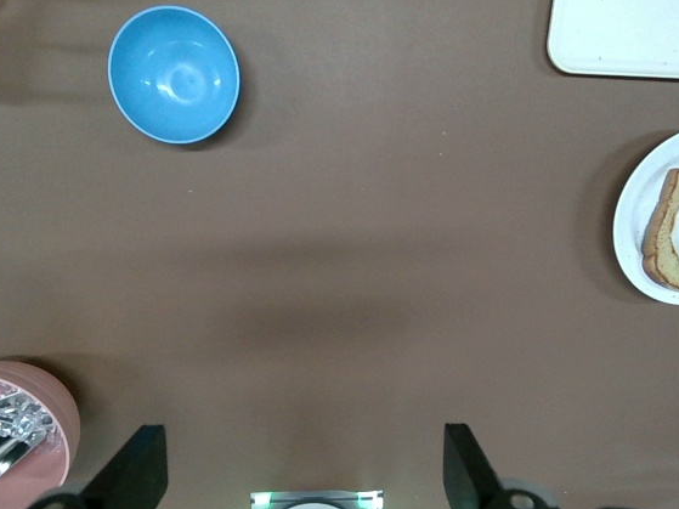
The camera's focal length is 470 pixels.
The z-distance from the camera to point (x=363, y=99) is 54.3 centimeters.
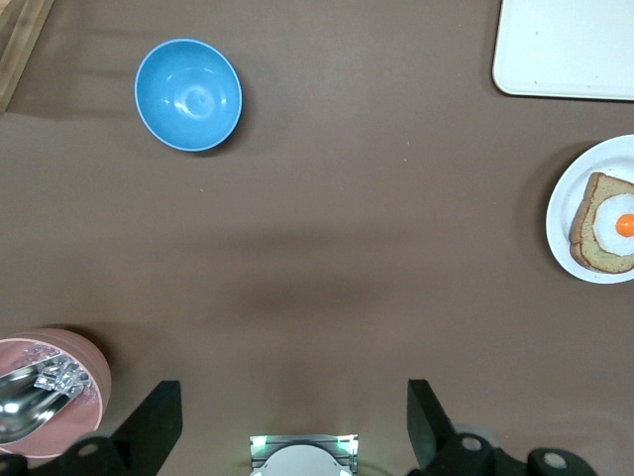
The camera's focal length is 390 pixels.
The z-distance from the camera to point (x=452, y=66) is 53.1 centimeters.
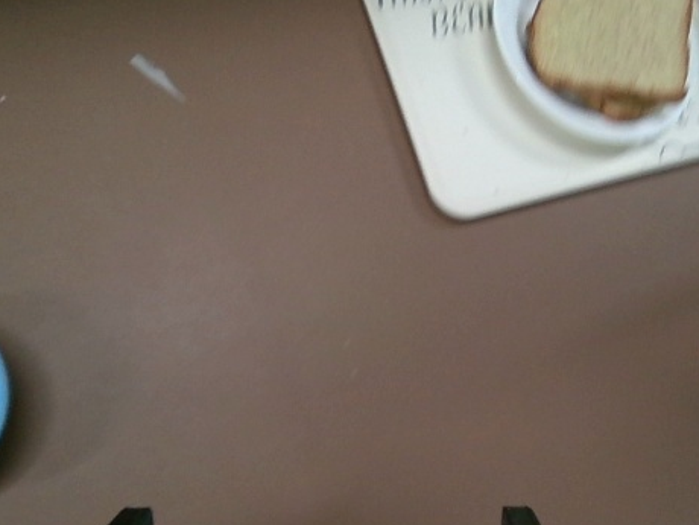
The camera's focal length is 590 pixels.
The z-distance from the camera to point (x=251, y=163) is 49.8 centimeters.
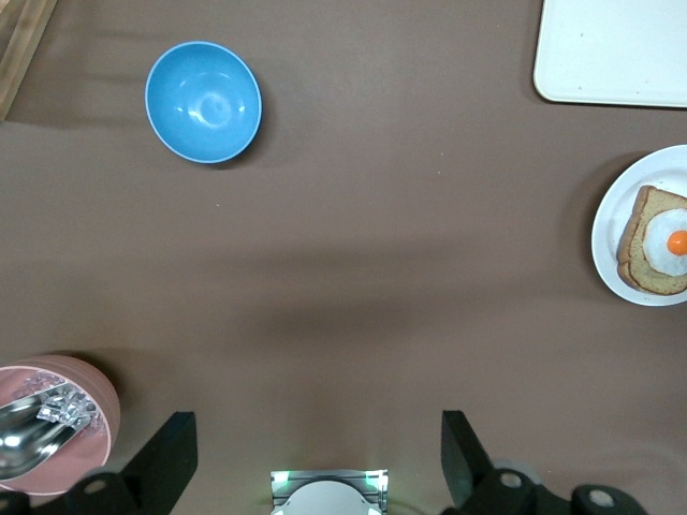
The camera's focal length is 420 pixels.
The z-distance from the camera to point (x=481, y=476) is 11.1 centimeters.
